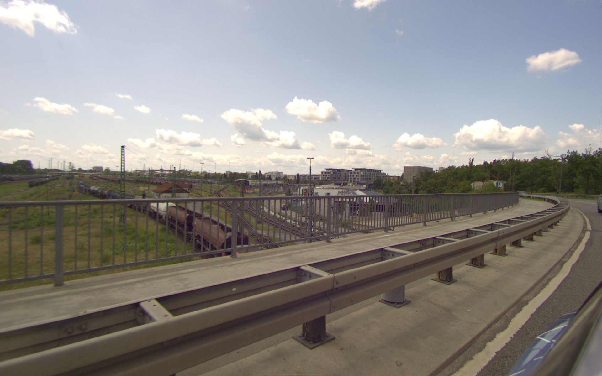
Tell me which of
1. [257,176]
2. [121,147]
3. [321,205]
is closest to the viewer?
[321,205]

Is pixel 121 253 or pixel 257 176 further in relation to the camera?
pixel 257 176

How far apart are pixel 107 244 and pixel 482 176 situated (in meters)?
79.3

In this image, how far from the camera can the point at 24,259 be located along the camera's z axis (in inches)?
1379

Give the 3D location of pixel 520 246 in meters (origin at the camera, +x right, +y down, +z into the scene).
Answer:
(5.08, 1.35, 7.09)

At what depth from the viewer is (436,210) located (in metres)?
10.5

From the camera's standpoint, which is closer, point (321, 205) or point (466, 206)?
point (321, 205)

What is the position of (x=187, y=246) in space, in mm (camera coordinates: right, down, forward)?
(-14930, 8111, 42391)

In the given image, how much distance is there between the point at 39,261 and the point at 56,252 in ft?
15.7

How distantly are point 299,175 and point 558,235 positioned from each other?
180 feet

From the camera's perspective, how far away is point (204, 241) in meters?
40.3

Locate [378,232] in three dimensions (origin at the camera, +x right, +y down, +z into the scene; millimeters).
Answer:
(2181, 1233, 8272)

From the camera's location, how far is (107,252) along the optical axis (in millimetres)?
39245

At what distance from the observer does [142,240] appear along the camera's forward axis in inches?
1709

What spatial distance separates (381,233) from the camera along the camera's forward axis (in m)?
8.16

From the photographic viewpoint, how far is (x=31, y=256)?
119 ft

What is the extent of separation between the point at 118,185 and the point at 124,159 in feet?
13.8

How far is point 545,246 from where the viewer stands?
731 cm

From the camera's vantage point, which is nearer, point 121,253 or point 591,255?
point 591,255

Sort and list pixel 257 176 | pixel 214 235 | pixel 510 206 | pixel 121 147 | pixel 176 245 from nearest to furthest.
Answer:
1. pixel 510 206
2. pixel 214 235
3. pixel 176 245
4. pixel 121 147
5. pixel 257 176

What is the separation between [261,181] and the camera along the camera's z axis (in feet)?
222

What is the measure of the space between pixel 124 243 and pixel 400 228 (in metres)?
42.9

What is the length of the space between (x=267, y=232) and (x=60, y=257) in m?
30.4
